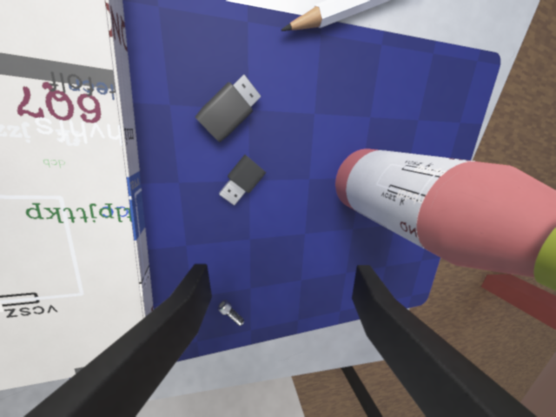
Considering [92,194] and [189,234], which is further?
[189,234]

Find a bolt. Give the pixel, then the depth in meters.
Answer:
(230, 312), 0.171 meters

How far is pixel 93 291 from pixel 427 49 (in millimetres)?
264

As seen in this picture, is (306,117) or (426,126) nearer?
(306,117)

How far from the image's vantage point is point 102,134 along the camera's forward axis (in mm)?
103

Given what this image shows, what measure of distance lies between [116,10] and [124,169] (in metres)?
0.070

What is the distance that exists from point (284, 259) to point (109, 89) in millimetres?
147

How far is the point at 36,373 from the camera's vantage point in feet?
0.429

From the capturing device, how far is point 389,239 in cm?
20.4

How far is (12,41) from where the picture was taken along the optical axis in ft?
0.280

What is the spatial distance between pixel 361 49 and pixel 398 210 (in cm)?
10.8

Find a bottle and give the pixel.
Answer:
(457,209)

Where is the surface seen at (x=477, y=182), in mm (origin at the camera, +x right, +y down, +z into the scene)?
(77, -10, 85)

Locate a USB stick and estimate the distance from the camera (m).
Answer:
(241, 179), 0.138 m

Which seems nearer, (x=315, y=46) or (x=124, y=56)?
(x=124, y=56)

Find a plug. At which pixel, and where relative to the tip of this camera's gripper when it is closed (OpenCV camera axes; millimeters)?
(228,108), offset (-29, -90, 19)

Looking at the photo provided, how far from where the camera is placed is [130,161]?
0.376 ft

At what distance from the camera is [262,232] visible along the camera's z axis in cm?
16.5

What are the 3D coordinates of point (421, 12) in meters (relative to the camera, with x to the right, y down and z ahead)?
(0.095, -0.129, 0.145)

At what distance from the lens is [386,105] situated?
15.9 cm

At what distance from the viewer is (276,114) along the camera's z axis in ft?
0.460
